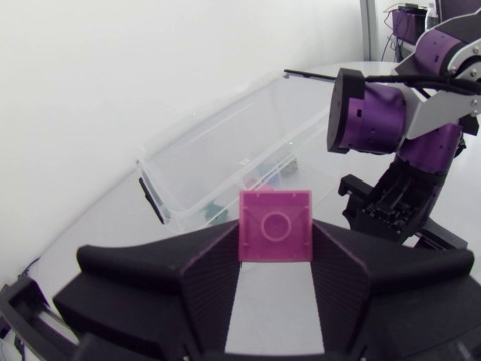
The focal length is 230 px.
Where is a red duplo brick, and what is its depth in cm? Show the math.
Position in the image: (277, 226)
Edge pixels: (275, 190), (275, 261)
Size in the image = 261 - 190 = 71 px
True size ~ 3.2 cm
Depth = focal length * true size / size in the image = 230 * 3.2 / 71 = 10.4 cm
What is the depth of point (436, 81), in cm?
12.7
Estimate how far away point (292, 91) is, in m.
0.374
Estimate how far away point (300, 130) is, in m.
0.226
